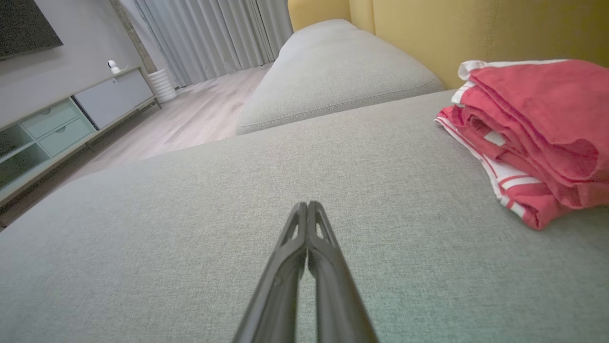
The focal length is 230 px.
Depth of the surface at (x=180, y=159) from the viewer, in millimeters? 422
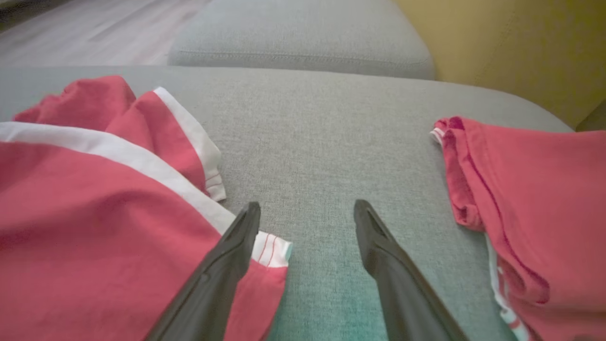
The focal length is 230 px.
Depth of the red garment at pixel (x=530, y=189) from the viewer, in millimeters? 149
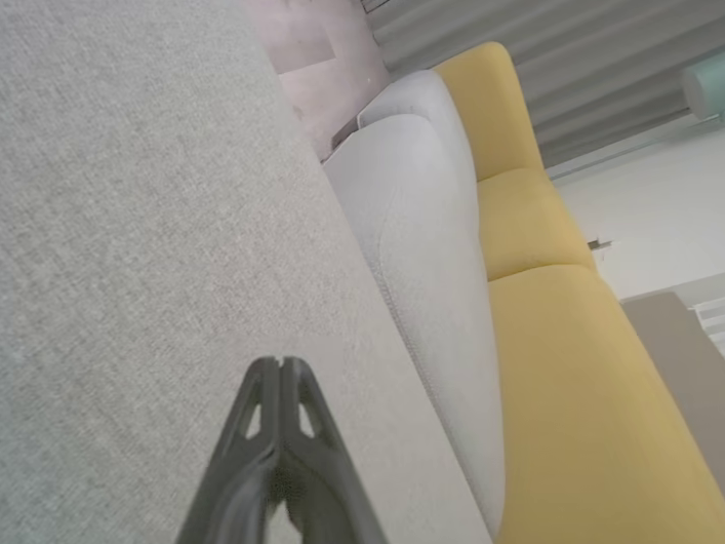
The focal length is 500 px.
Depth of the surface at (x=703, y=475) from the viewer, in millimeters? 900
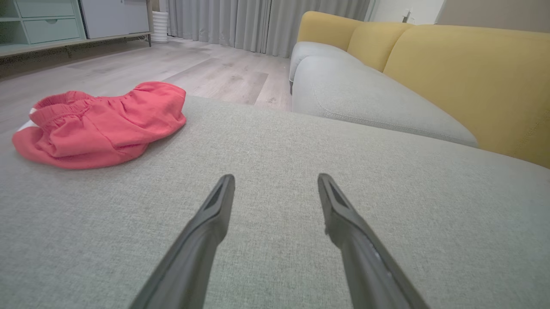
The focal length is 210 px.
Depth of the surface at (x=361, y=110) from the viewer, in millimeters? 623
